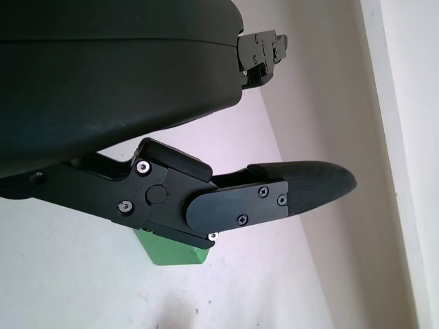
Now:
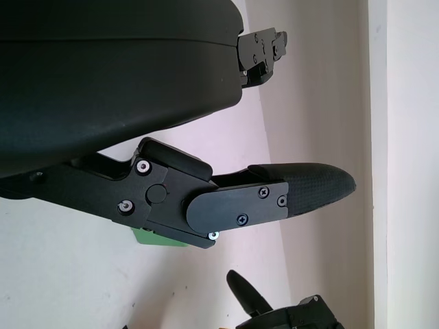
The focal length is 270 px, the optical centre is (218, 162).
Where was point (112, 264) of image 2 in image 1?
[130, 289]
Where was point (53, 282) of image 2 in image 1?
[73, 315]
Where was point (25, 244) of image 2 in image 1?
[42, 282]
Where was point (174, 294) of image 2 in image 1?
[198, 310]
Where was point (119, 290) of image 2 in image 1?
[140, 315]
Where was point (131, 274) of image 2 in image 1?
[151, 297]
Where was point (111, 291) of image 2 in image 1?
[133, 316]
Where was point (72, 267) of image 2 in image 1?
[91, 298]
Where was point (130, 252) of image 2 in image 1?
[148, 275]
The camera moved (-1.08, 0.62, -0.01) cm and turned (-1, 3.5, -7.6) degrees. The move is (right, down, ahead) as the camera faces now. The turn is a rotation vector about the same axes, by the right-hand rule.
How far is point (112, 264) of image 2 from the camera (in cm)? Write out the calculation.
In image 1: (130, 289)
Lens distortion: small
Corrected for the turn = (130, 289) rotated by (1, -3.5, 7.6) degrees = (96, 272)
Disparity in x = 96 - 112 = -16 px
Pixels from centre = 96 - 218 = -122 px
Depth = (focal length · move right - pixels from centre · move ahead) / disparity = (270 · (-1.08) - (-122) · (-0.01)) / (-16) = (-291.6 - 1.22) / (-16) = -292.82 / (-16) = 18.3 cm
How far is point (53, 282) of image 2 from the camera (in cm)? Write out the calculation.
In image 1: (73, 315)
Lens distortion: small
Corrected for the turn = (73, 315) rotated by (1, -3.5, 7.6) degrees = (33, 292)
Disparity in x = 33 - 53 = -20 px
Pixels from centre = 33 - 218 = -185 px
Depth = (focal length · move right - pixels from centre · move ahead) / disparity = (270 · (-1.08) - (-185) · (-0.01)) / (-20) = (-291.6 - 1.85) / (-20) = -293.45 / (-20) = 14.7 cm
